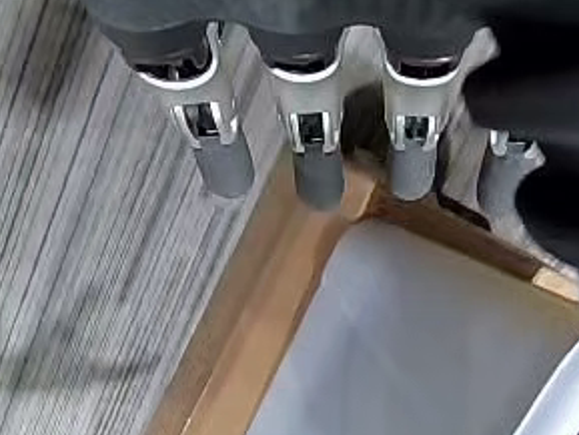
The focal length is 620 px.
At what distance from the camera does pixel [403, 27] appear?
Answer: 3.8 inches
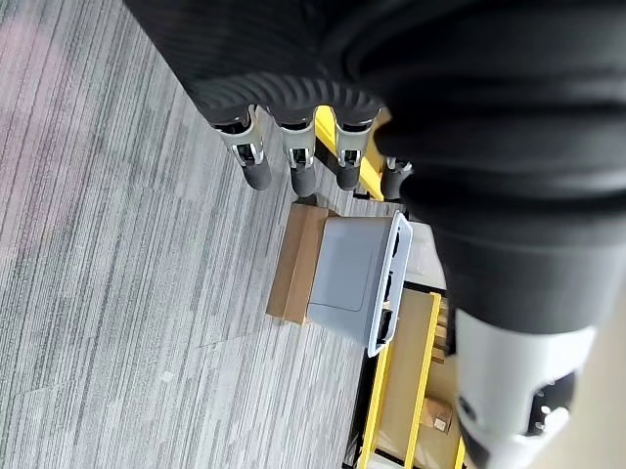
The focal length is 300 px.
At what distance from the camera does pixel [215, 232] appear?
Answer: 31.5 inches
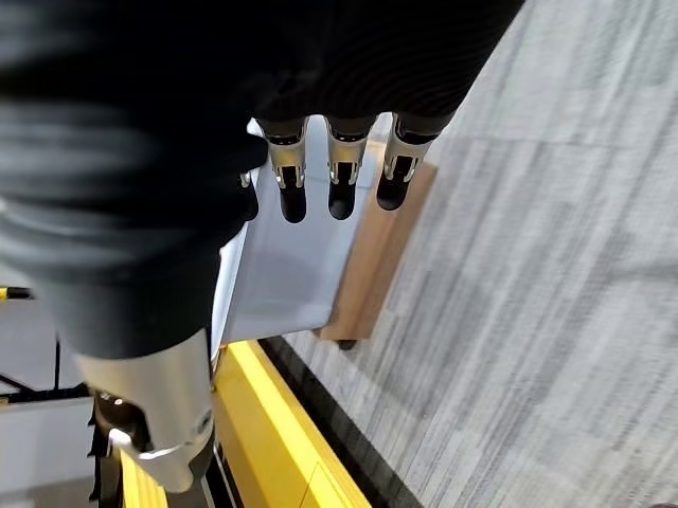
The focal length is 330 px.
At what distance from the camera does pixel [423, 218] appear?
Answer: 28.2 inches
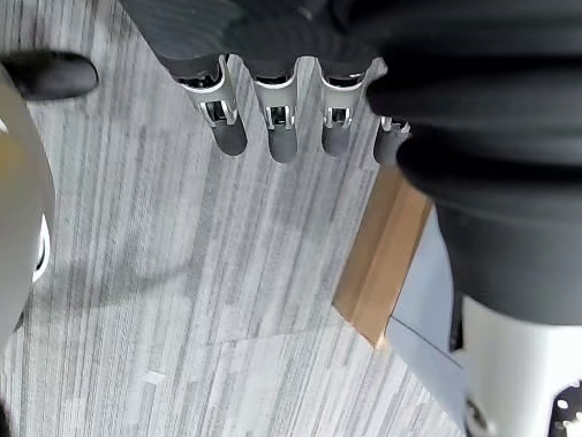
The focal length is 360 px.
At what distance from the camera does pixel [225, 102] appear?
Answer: 5.5 inches
